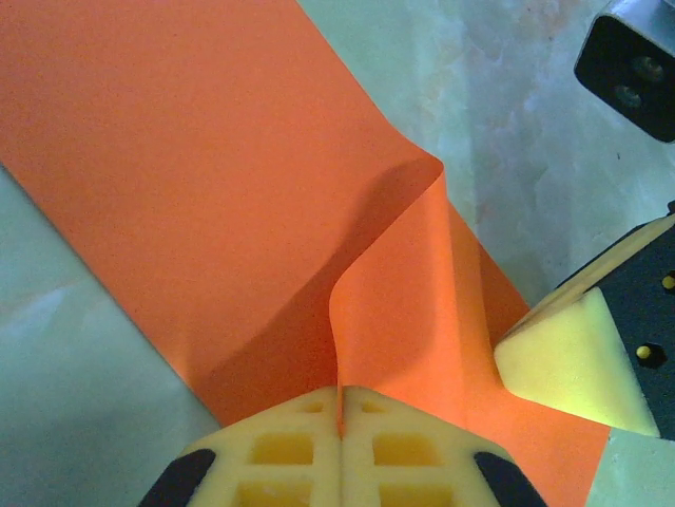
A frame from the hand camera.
what is distance of the surface at (x=579, y=37) to the camera
Tell me briefly.
Estimated at 24.0 centimeters.
What's the camera's distance to the surface at (x=420, y=76)? Answer in a sentence.
The camera is 15.5 centimeters from the surface at (x=420, y=76).
What is the distance between the camera and the surface at (x=596, y=348)? Tell me briefly.
Somewhere near 9.9 centimeters.
Where along the depth axis is the surface at (x=585, y=370), counting from the camera? Answer in a sentence.
I'd say 10.2 centimeters.
